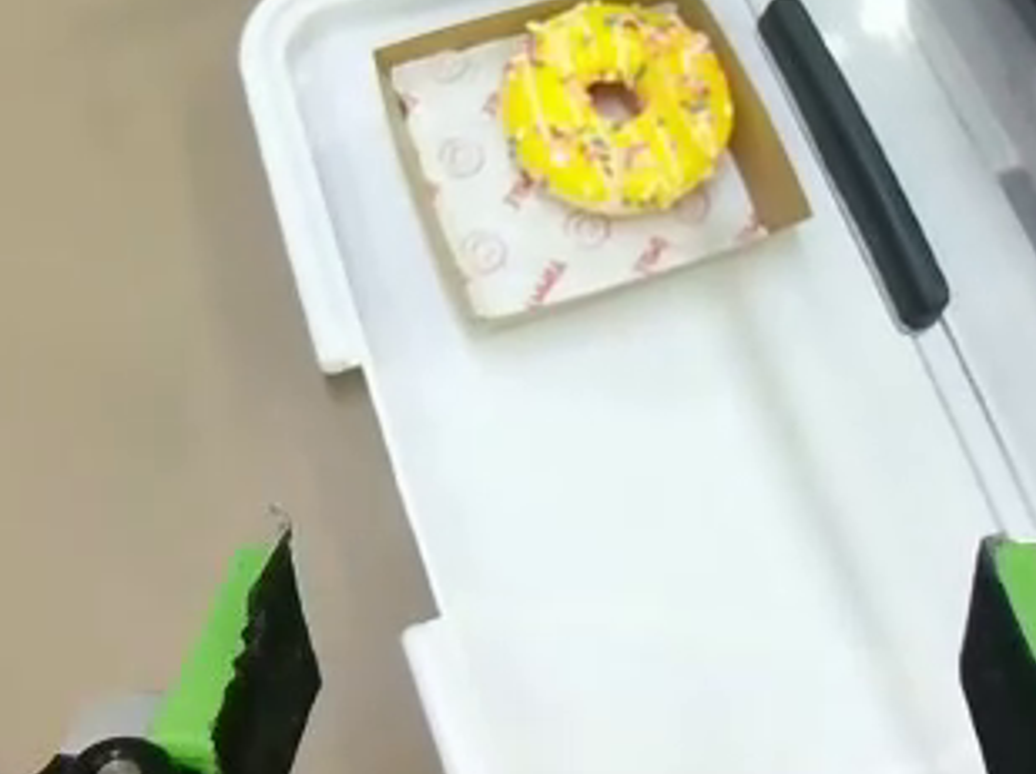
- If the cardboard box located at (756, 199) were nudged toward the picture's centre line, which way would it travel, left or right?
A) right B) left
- B)
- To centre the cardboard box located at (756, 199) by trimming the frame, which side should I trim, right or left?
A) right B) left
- B)
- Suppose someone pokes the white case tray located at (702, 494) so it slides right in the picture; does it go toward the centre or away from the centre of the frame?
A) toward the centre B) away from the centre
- B)
